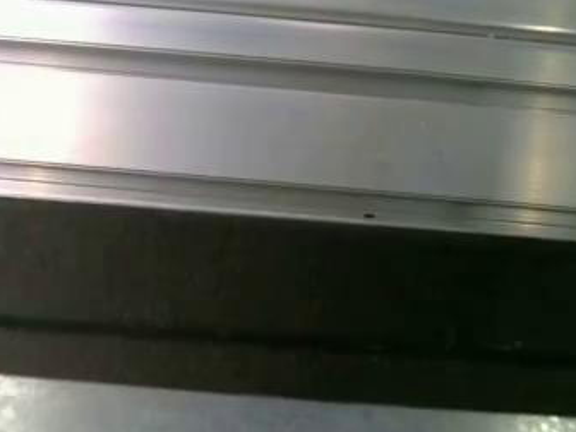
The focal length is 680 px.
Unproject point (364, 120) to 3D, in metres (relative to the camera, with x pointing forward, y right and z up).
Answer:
(0.227, 0.025, 0.032)

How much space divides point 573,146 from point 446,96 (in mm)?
46

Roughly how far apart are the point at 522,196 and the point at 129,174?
0.429 ft

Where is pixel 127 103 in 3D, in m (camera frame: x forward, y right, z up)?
(0.226, -0.053, 0.037)

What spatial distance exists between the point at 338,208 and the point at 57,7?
0.372 feet

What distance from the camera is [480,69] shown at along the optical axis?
8.89 inches

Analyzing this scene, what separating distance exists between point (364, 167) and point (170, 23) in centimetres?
7.9

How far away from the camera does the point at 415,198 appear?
227 mm

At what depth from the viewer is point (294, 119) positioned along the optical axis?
22.7 centimetres

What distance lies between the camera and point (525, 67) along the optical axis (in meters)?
0.23

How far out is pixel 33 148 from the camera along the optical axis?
22.5cm

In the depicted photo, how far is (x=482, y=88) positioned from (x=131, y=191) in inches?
4.79

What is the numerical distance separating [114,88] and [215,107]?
0.112 ft

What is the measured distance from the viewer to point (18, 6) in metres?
0.22

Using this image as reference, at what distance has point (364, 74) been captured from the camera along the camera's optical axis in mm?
227

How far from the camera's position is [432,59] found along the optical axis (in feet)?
0.74

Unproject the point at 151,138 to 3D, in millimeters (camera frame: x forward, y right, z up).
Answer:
(226, -45, 26)

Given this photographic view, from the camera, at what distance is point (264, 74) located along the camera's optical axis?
22.6 cm
